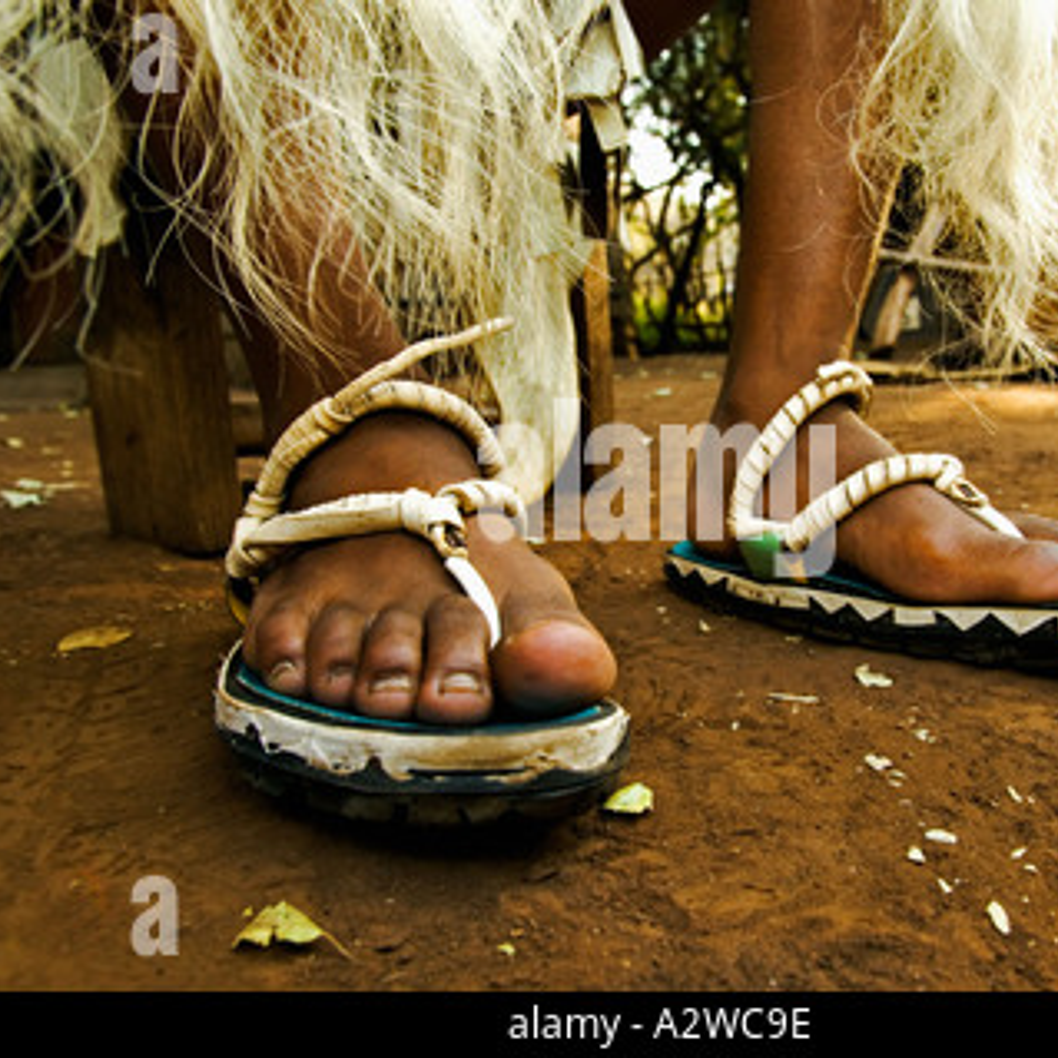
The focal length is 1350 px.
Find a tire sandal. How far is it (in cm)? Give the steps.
Pixel: (402, 747)
Opposite edges: (330, 402), (456, 820)
Size in the image = sqrt((456 - 330)^2 + (820 - 402)^2) = 437 px
Actual size: about 11.5 cm
Distance from the camera = focal length * actual size / size in the image = 1350 * 11.5 / 437 = 35.5 cm
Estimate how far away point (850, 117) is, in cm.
51.5
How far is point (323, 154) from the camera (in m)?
0.418
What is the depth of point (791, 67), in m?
0.523
